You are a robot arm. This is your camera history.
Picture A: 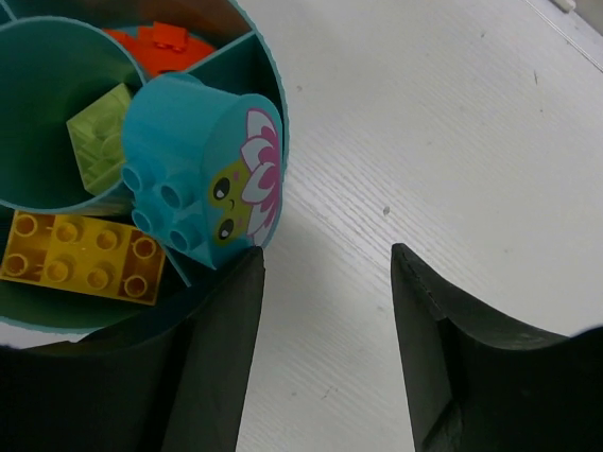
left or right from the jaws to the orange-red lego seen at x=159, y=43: left
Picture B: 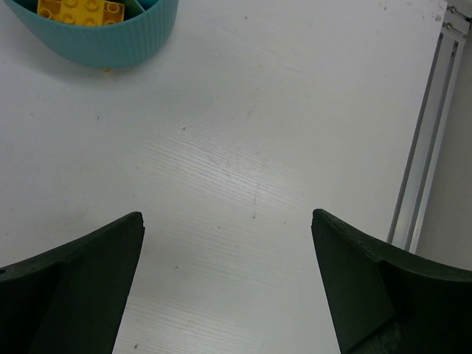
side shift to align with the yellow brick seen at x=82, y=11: 11.8 cm to the left
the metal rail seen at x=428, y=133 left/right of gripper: right
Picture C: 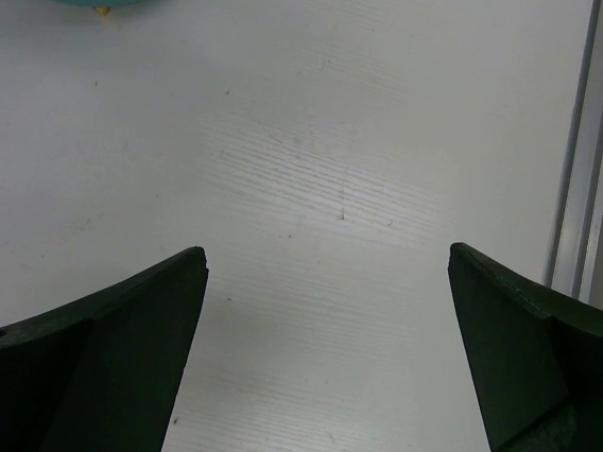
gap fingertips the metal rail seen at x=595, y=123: 35.8 cm
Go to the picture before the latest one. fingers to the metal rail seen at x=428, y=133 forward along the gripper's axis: 23.4 cm
